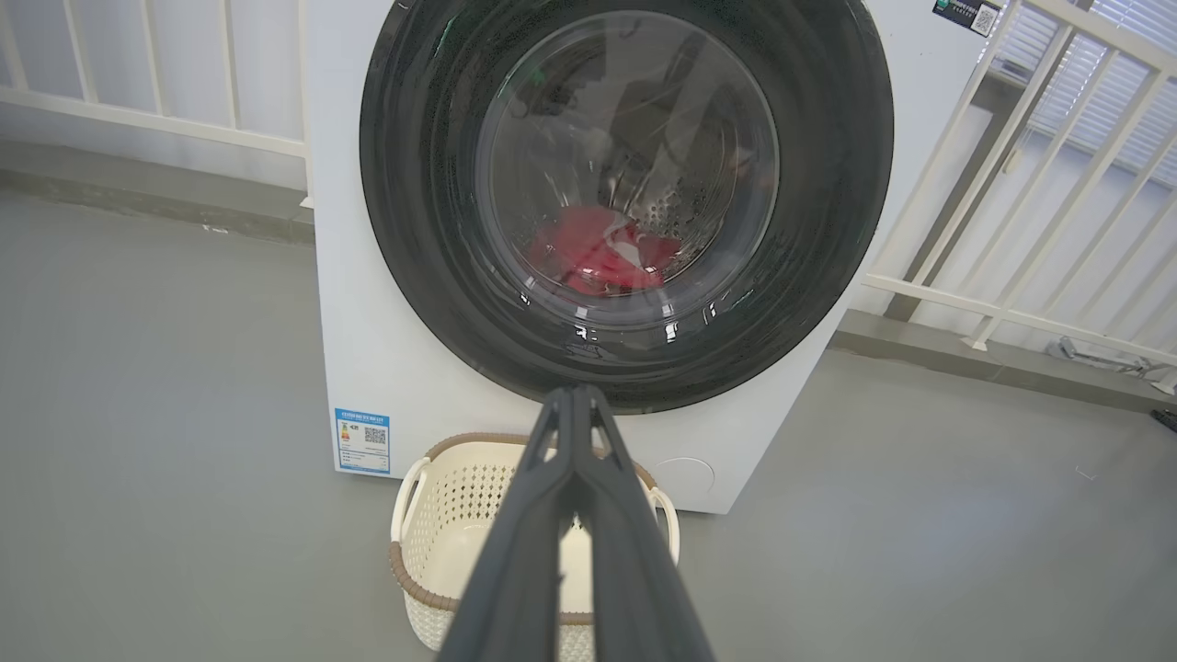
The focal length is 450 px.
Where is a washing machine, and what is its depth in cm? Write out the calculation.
Location: (619, 168)
Edges: (317, 256), (869, 256)
Size in the image = 869 - 317 = 552 px
Real size ≈ 52.6 cm
Distance from the camera = focal length × real size / size in the image = 450 × 52.6 / 552 = 42.9 cm
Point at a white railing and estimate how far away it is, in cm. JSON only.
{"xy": [999, 309], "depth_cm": 127.2}
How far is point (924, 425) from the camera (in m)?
1.048
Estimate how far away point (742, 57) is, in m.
0.363
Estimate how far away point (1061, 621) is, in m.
0.623
